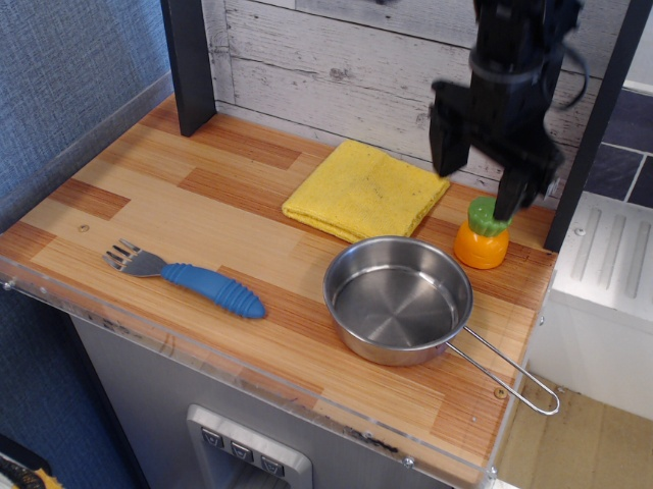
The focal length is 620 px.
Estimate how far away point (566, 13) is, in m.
0.32
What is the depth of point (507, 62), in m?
0.33
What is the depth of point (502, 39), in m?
0.33
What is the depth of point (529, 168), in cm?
36.8
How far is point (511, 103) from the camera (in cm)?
35.2
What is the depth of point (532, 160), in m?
0.37
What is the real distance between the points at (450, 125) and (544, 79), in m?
0.07
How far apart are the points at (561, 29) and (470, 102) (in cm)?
6.6
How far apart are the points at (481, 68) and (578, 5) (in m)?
0.06
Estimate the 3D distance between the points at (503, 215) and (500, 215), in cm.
0.3
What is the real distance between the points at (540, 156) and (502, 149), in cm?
3.5
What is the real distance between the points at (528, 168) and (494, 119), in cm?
3.6
